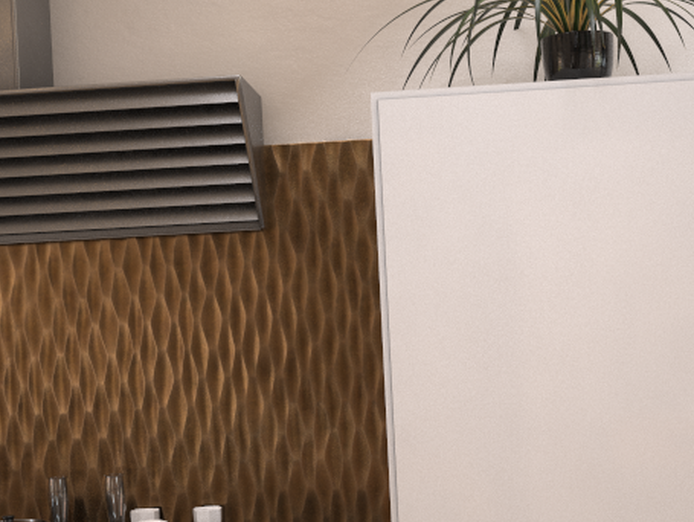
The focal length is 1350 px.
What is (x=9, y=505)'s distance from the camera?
3786mm

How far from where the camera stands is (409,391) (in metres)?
2.92

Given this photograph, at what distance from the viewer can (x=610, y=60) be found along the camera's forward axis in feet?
10.6

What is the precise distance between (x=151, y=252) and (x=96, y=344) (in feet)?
0.99

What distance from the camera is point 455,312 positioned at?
292 centimetres

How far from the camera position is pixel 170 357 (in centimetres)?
376

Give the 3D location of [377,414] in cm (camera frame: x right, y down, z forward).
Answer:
(8, 42, 371)

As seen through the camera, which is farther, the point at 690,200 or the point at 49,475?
the point at 49,475

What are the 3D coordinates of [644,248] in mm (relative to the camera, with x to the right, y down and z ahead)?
(634, -27, 2892)

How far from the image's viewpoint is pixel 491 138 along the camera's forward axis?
9.60 feet

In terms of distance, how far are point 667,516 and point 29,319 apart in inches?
73.6

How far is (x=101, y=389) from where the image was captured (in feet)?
12.4

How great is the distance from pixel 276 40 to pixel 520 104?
1.05 metres

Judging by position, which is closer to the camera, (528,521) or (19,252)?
(528,521)

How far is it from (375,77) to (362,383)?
2.77 ft

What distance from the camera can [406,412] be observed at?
115 inches

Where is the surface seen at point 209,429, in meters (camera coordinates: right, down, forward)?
(-0.38, 0.47, 3.75)

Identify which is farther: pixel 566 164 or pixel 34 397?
pixel 34 397

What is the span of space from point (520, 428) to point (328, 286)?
3.20 feet

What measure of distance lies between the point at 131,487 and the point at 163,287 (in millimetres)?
567

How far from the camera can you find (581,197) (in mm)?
2905
